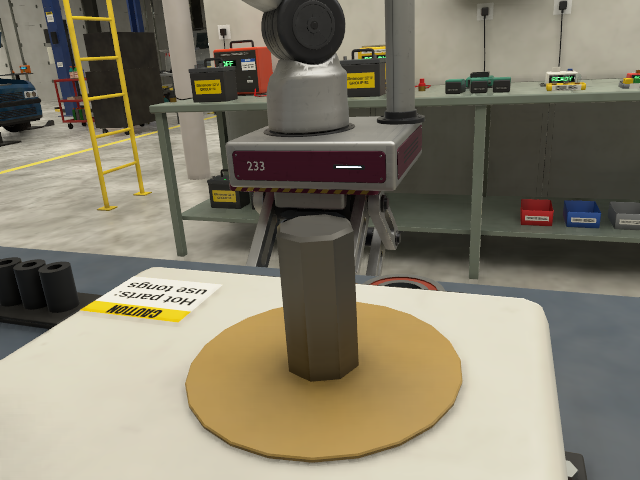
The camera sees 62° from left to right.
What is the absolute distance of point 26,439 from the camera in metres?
0.184

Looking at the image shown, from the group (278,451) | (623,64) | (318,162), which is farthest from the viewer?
(623,64)

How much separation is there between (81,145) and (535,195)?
6.591m

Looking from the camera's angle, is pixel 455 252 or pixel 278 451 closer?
pixel 278 451

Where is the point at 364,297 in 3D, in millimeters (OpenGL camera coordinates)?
(23, -30, -273)

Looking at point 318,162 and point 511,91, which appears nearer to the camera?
point 318,162

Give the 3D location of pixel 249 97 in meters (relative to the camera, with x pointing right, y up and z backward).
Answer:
(-0.388, 0.783, -2.924)

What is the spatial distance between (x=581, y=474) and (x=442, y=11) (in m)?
2.930

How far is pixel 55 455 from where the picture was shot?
175 millimetres

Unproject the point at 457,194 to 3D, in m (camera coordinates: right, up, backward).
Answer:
(0.836, 0.277, -3.234)

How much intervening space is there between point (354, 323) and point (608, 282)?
102.48 inches

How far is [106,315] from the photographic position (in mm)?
271

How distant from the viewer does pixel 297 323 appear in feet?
0.649

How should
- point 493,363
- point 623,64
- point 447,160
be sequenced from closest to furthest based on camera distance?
point 493,363
point 623,64
point 447,160

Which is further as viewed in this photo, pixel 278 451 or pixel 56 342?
pixel 56 342

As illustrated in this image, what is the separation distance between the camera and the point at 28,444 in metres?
0.181

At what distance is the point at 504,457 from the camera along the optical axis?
16.3 cm

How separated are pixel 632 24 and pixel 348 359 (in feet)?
9.904

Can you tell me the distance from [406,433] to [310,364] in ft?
0.147

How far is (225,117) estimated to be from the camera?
344.6 cm

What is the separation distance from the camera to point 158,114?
2.818m

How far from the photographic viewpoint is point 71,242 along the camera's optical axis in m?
3.459

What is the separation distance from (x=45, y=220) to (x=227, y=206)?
1748 millimetres
